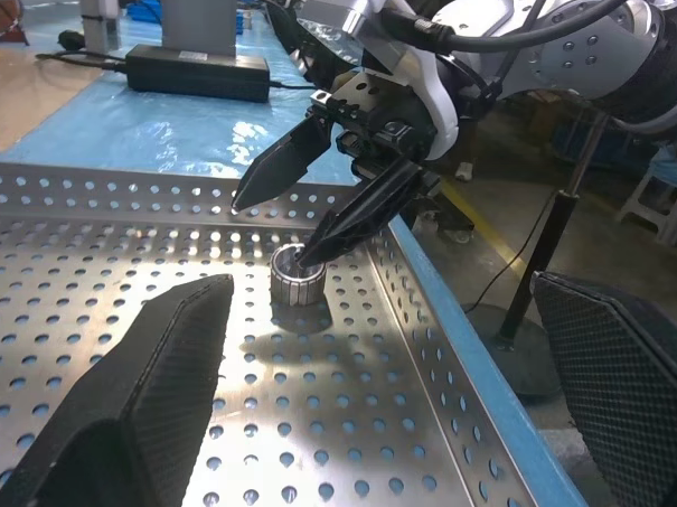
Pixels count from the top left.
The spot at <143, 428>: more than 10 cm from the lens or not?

No.

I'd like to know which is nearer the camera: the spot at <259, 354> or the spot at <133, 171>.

The spot at <259, 354>.

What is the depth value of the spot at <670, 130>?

27.6 cm.

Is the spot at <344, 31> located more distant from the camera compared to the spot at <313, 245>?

No.

